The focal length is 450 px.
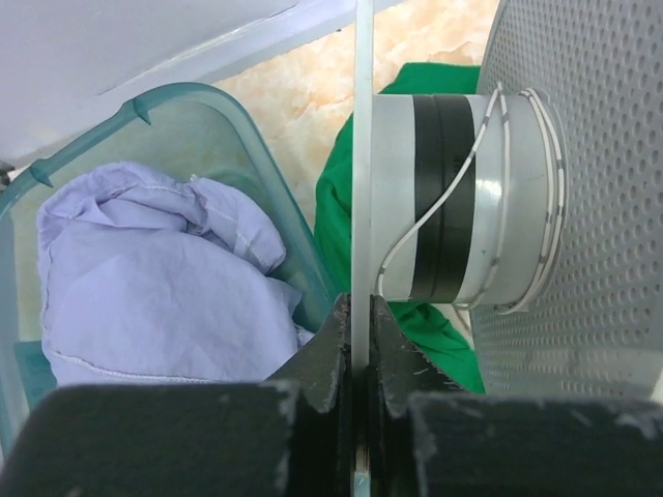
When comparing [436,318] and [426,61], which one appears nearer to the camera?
[436,318]

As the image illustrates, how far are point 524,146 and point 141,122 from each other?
0.31 m

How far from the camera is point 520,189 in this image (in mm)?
134

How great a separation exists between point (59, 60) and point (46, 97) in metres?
0.06

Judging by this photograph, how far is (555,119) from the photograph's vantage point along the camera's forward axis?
13.5 centimetres

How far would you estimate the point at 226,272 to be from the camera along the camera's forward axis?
0.33 meters

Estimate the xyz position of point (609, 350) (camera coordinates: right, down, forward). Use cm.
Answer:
(7.0, 2.6, 10.8)

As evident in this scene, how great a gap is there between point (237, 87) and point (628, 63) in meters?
0.39

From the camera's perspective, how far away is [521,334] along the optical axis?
0.530 feet

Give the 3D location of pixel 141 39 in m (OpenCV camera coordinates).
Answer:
(-0.176, -0.194, 0.425)

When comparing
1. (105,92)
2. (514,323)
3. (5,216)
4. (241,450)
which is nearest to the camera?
(241,450)

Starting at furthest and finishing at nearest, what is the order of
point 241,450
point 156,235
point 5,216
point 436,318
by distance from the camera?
point 5,216 → point 156,235 → point 436,318 → point 241,450

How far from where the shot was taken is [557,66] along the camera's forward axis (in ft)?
0.44

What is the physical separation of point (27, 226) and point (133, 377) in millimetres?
181

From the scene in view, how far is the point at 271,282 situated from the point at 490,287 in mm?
201

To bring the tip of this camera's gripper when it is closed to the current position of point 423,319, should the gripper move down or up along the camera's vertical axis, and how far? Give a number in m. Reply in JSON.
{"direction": "down", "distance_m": 0.027}

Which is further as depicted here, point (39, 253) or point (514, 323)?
point (39, 253)

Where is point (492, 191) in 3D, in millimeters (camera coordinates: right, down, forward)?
(50, -18, 134)

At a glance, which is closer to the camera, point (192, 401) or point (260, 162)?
point (192, 401)

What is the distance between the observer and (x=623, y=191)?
103 mm

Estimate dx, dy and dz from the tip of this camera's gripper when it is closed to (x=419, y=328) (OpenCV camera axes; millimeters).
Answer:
(45, 32, 133)

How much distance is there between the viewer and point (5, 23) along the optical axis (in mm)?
380

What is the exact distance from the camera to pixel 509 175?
0.13 m

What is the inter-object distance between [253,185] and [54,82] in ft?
0.78

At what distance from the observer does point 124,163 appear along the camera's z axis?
376mm

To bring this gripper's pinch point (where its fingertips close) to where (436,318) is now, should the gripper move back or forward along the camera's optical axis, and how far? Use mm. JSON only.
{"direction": "forward", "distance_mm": 148}

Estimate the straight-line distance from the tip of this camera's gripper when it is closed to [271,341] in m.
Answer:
0.18
